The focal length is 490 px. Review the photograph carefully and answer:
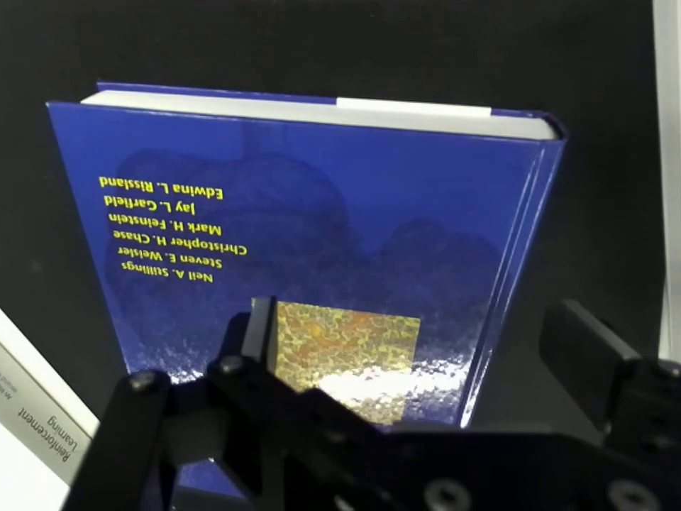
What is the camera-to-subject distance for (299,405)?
9.7 centimetres

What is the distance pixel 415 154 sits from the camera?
0.553 ft

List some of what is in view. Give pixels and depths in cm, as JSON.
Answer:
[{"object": "blue book", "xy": [311, 235], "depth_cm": 19.5}]

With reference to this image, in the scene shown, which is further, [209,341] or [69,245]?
[69,245]

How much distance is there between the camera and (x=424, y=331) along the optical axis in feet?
0.709

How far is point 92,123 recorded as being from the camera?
17.7 cm

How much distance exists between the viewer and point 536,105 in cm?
18.9

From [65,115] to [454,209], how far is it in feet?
0.489

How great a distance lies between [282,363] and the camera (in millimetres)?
241

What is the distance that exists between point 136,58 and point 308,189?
9.4 centimetres

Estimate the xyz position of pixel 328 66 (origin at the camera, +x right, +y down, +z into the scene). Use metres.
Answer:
(-0.005, -0.074, 0.190)

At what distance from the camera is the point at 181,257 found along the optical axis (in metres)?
0.210

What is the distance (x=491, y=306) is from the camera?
20.3 centimetres

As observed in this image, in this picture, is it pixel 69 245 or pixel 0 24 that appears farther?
pixel 69 245

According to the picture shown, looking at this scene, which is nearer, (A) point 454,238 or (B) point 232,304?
(A) point 454,238

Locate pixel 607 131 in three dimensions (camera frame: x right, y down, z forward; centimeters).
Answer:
(10.2, -4.7, 19.2)

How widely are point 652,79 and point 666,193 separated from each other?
48mm
